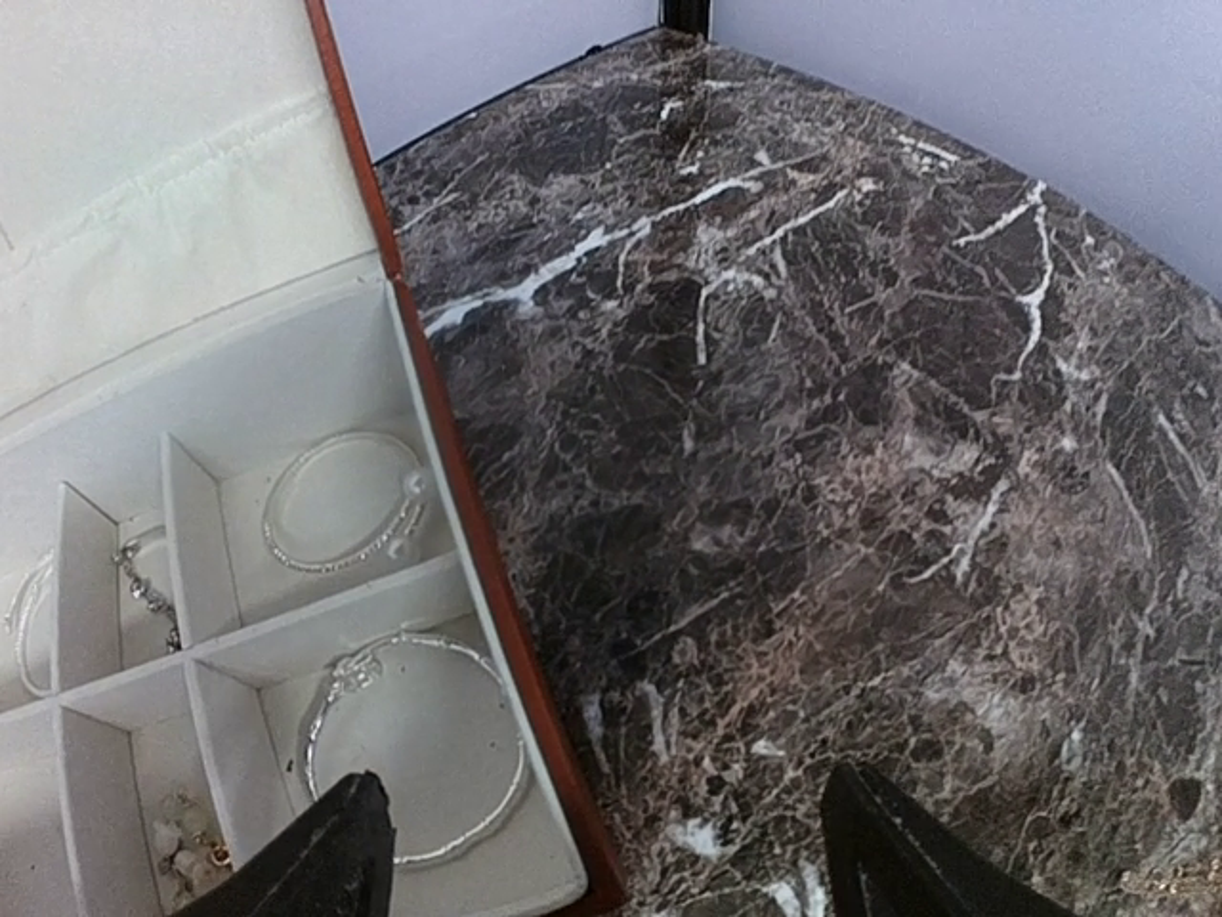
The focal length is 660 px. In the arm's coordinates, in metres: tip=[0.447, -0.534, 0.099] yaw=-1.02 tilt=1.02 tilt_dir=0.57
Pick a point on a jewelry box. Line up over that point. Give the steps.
Jewelry box: at (243, 526)
Going straight down, the gripper lands at: (613, 817)
Offset right in the image ≈ -0.127 m
Offset up in the image ≈ 0.090 m
Image right, in the arm's axes = (cos(yaw), sin(yaw)) = (cos(-1.02), sin(-1.02)) = (0.523, -0.852)
Image up, in the arm's axes = (-sin(yaw), cos(yaw)) = (0.852, 0.523)
Move = offset right · image right + offset up · image up = -0.127 · (0.523, -0.852) + 0.090 · (0.852, 0.523) = (0.010, 0.155) m
New position = tip + move = (0.447, -0.534) + (0.010, 0.155) = (0.457, -0.379) m
Distance to move = √(0.010² + 0.155²) = 0.155 m
Lined up before the move (within 0.02 m)? 0.155 ≥ 0.02, so no
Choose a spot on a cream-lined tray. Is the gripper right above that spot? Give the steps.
Cream-lined tray: at (176, 440)
Going straight down, the gripper lands at: (613, 817)
Offset right in the image ≈ -0.144 m
Offset up in the image ≈ 0.105 m
Image right, in the arm's axes = (cos(yaw), sin(yaw)) = (cos(-1.02), sin(-1.02)) = (0.523, -0.852)
Image up, in the arm's axes = (-sin(yaw), cos(yaw)) = (0.852, 0.523)
Move = offset right · image right + offset up · image up = -0.144 · (0.523, -0.852) + 0.105 · (0.852, 0.523) = (0.014, 0.178) m
New position = tip + move = (0.447, -0.534) + (0.014, 0.178) = (0.461, -0.356) m
Distance to move = √(0.014² + 0.178²) = 0.179 m
Lined up (within 0.02 m)? 0.179 ≥ 0.02, so no
